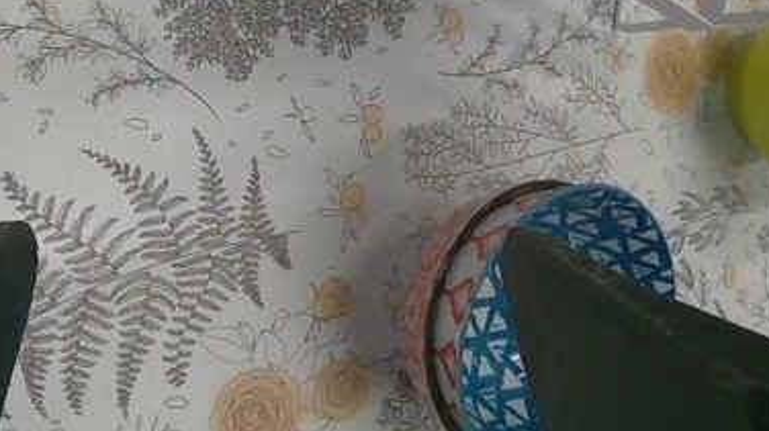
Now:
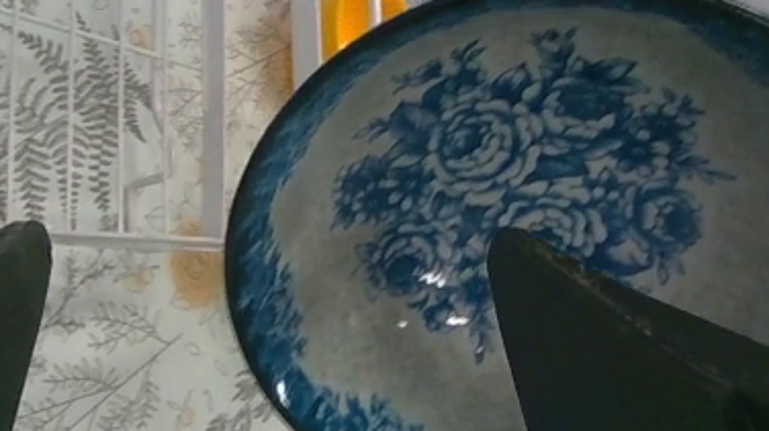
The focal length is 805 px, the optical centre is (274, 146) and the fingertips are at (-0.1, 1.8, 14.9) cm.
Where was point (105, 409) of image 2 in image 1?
[561, 157]
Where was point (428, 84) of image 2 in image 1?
out of view
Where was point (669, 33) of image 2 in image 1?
out of view
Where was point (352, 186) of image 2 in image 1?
out of view
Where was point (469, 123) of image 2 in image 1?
out of view
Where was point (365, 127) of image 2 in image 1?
out of view
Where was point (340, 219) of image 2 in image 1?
out of view
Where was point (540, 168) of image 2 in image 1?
out of view
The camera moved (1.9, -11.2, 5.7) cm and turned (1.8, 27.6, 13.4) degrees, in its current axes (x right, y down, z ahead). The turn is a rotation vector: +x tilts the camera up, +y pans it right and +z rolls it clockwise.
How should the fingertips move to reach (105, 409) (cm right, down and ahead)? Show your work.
Same point in image 1: (561, 157)
Lens distortion: small
Without the rotation = (561, 157) rotated by (-1.8, -27.6, -13.4) degrees = (163, 162)
Shift in y = 162 - 409 = -247 px
Pixels from centre = 162 - 146 = 16 px
Depth = (focal length × move down - pixels from centre × move ahead) / shift = (805 × (-11.2) - 16 × 5.7) / (-247) = (-9016 - 91.2) / (-247) = -9107.2 / (-247) = 36.9 cm
Right of the camera = (x - centre x) × depth / focal length = (105 - 274) × 36.9 / 805 = -7.7 cm
Down from the camera = (y - centre y) × depth / focal length = (409 - 146) × 36.9 / 805 = 12.1 cm
Offset = (right, down, depth) - fingertips = (-7.7, 12.1, 36.9) - (-0.1, 1.8, 14.9) = (-7.6, 10.3, 22.0) cm
Between the fingers? no
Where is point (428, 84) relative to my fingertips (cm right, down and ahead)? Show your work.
Same point in image 1: out of view, so can't triangulate
Depth by eye ≈ 16.9 cm
Right of the camera = (x - centre x) × depth / focal length = (428 - 274) × 16.9 / 805 = 3.2 cm
Down from the camera = (y - centre y) × depth / focal length = (84 - 146) × 16.9 / 805 = -1.3 cm
Offset = (right, down, depth) - fingertips = (3.2, -1.3, 16.9) - (-0.1, 1.8, 14.9) = (3.3, -3.1, 2.0) cm
Between the fingers? no
